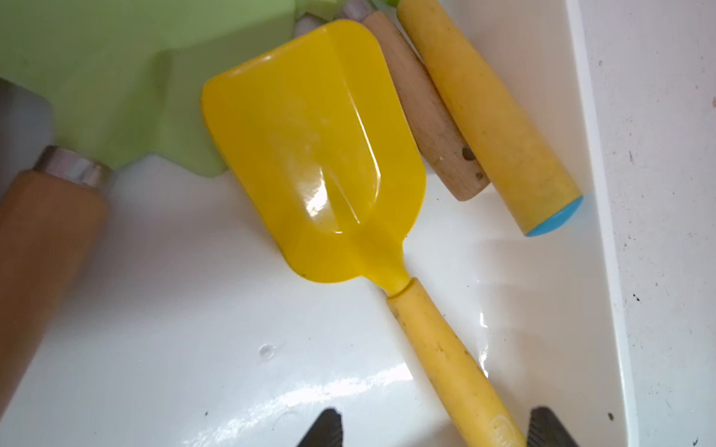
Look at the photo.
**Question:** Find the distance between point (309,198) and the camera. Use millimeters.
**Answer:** 146

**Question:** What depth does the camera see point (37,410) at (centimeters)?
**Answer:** 15

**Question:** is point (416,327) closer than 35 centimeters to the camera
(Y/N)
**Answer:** Y

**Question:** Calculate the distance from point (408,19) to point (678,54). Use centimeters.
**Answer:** 23

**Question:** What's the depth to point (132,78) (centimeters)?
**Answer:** 14

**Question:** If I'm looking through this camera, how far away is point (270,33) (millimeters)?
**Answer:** 154

